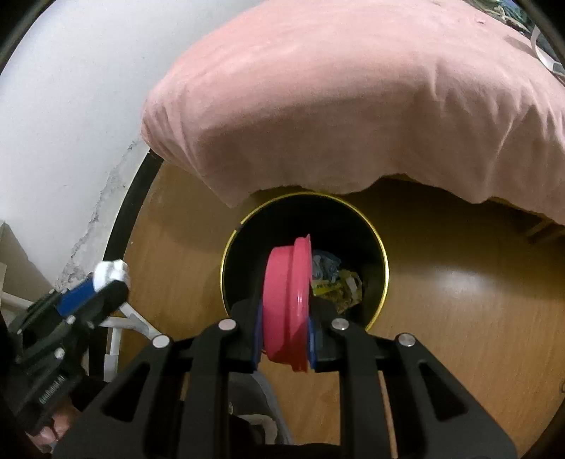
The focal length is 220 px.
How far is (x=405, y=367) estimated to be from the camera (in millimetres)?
54

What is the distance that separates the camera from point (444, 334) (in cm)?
37.6

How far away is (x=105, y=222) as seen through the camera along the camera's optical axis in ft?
2.368

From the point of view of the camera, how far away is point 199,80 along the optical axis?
254 mm

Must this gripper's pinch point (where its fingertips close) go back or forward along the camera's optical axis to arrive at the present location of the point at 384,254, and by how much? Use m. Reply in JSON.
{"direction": "forward", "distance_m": 0.133}

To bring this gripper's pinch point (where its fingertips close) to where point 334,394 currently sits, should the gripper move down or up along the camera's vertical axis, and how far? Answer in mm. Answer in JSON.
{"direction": "down", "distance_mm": 368}

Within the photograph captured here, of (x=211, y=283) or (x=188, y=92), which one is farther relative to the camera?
(x=211, y=283)

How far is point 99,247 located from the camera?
27.78 inches

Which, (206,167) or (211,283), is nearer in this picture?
(206,167)

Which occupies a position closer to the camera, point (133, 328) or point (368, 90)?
point (368, 90)

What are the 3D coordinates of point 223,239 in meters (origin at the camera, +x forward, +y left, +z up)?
(0.656, 0.184, -0.024)

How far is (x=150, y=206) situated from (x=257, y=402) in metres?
0.879

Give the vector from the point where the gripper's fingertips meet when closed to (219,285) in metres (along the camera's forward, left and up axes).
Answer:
(0.480, 0.188, -0.121)

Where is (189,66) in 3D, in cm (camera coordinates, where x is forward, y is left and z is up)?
(30.1, 18.2, 32.3)

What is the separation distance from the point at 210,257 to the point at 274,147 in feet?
1.562

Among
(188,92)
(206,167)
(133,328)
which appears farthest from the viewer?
(133,328)

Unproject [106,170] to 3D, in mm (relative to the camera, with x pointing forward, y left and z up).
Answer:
(679, 766, 267)

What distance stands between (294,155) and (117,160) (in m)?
0.901

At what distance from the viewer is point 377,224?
52.3 centimetres

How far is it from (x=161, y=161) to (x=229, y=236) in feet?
2.177

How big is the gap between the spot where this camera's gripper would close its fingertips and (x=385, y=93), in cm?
20.1

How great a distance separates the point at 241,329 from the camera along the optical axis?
79mm

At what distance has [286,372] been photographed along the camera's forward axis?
47.0 centimetres

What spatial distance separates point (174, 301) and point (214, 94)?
64.7 cm

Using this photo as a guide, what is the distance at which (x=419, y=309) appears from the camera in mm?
420

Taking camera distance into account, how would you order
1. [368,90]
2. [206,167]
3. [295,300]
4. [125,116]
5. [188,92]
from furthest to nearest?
[125,116]
[206,167]
[188,92]
[368,90]
[295,300]

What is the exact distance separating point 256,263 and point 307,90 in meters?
0.320
